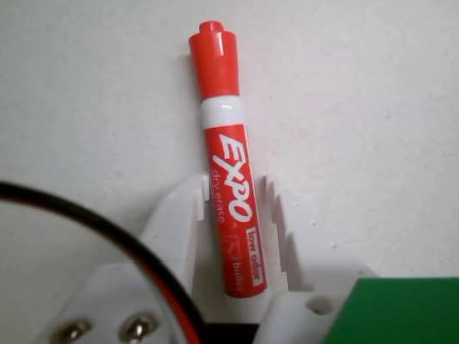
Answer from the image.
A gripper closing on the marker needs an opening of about 1.6 centimeters.
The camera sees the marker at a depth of 11.9 centimeters.
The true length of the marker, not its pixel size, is 11.3 centimeters.
